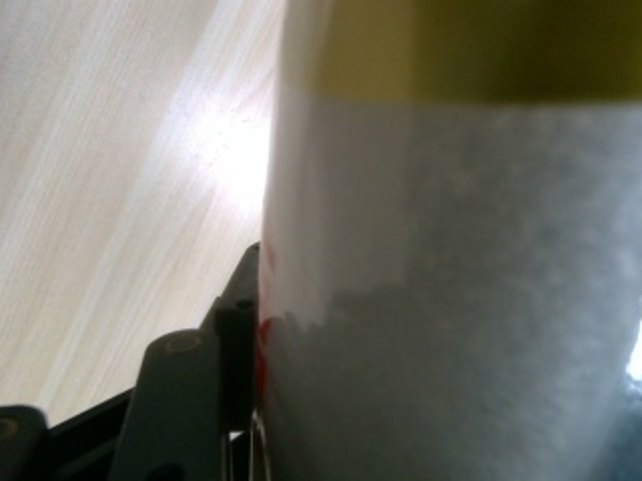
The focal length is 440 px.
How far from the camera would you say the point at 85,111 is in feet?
0.610

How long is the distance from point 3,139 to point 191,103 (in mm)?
99

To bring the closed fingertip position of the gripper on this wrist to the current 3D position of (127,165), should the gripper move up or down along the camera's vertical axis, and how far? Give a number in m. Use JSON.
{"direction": "up", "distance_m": 0.044}

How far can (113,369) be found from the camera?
28.0 centimetres

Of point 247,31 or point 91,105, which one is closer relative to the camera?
point 91,105

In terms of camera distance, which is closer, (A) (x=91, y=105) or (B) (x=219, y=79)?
(A) (x=91, y=105)

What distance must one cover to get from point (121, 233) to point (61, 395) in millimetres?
100

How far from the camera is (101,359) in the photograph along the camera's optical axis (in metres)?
0.265

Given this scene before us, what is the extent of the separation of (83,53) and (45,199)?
0.062m

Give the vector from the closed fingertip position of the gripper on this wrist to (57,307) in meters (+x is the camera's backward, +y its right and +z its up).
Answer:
(-0.106, -0.142, -0.027)

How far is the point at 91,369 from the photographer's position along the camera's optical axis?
26.1cm

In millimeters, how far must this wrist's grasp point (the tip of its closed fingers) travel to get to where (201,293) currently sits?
254

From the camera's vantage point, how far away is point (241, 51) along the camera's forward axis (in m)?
0.261

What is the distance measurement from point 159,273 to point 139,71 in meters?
0.129

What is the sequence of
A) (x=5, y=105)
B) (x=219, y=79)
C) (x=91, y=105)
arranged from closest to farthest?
1. (x=5, y=105)
2. (x=91, y=105)
3. (x=219, y=79)

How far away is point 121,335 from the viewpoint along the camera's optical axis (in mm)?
272

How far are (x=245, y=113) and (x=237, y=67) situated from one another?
34mm

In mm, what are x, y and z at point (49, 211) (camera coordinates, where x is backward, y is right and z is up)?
(-191, -117, 13)

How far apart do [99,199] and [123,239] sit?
0.032 m

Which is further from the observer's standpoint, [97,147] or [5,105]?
[97,147]

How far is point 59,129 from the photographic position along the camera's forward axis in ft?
0.588

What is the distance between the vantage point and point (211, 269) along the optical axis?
339mm

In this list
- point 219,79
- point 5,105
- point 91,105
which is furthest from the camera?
point 219,79

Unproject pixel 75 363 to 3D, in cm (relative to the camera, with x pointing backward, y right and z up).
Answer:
(-24.6, -13.6, -6.9)

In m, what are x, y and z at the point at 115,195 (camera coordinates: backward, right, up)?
(-0.220, -0.102, 0.023)

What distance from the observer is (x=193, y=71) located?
232 millimetres
